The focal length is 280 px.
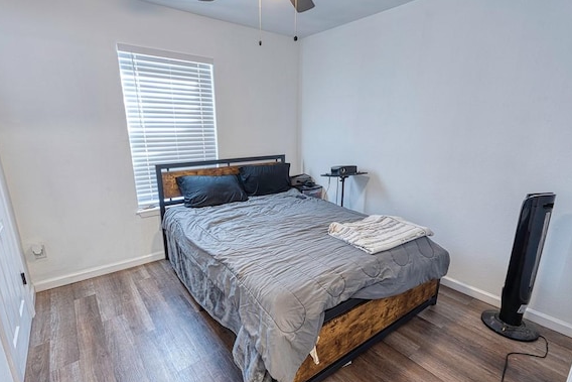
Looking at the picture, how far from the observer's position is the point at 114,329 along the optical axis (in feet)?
6.61

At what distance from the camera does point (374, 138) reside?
3.12 m

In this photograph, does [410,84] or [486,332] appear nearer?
[486,332]

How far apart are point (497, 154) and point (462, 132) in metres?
0.32

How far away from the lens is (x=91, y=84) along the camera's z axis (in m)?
2.45

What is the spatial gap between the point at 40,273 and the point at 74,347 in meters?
1.01

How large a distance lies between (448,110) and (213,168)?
2438 mm

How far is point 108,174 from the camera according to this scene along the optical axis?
265cm

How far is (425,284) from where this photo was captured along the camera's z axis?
7.06 feet

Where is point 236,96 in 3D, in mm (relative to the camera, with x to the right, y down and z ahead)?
(-599, -1126, 3377)

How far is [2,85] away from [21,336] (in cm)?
183

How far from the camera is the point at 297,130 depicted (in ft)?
13.4

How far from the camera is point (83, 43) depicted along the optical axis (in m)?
2.37

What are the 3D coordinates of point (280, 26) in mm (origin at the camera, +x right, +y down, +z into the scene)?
(-69, -1897, 3310)

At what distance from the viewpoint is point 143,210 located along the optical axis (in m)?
2.90

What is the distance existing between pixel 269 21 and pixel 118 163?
7.20 ft

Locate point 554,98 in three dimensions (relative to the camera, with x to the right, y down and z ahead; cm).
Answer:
(182, -63, 199)

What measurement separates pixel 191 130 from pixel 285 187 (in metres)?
1.29

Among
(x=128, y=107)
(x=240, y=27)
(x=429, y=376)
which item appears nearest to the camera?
(x=429, y=376)

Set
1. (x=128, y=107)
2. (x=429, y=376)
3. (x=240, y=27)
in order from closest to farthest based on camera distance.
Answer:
(x=429, y=376) → (x=128, y=107) → (x=240, y=27)

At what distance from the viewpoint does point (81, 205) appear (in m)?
2.55

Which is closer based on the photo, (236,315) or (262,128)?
(236,315)

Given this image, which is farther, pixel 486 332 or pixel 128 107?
pixel 128 107
